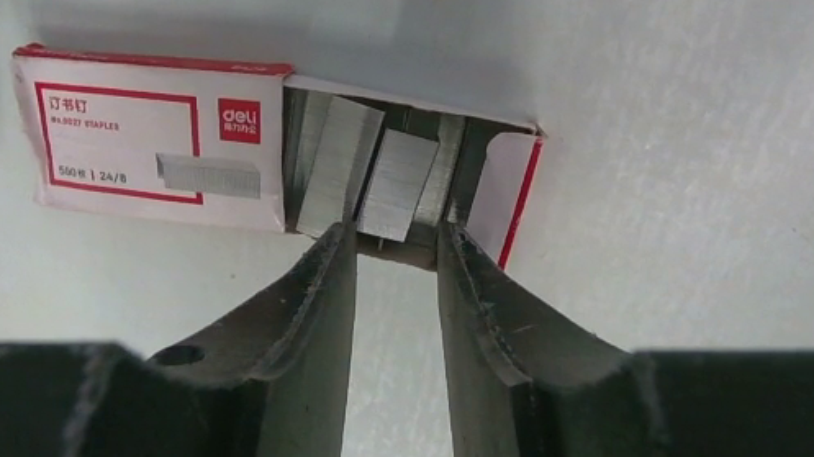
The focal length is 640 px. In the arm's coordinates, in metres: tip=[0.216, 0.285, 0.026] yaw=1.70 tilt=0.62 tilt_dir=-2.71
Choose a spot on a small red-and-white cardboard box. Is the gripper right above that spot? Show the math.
Small red-and-white cardboard box: at (107, 117)
Going straight down, the gripper lands at: (399, 232)
Offset right in the picture ≈ -0.069 m
Offset up in the picture ≈ 0.027 m
Picture right, in the arm's axes = (cos(yaw), sin(yaw)) = (cos(1.70), sin(1.70)) = (-0.129, 0.992)
Picture up, in the arm's axes = (-sin(yaw), cos(yaw)) = (-0.992, -0.129)
Move = offset right * picture right + offset up * picture up = -0.069 * (-0.129, 0.992) + 0.027 * (-0.992, -0.129) = (-0.018, -0.072) m
New position = tip + move = (0.216, 0.285) + (-0.018, -0.072) = (0.198, 0.213) m
Length of the move = sqrt((-0.018)^2 + (-0.072)^2) = 0.074 m
Lined up (within 0.02 m)? 0.074 >= 0.02, so no
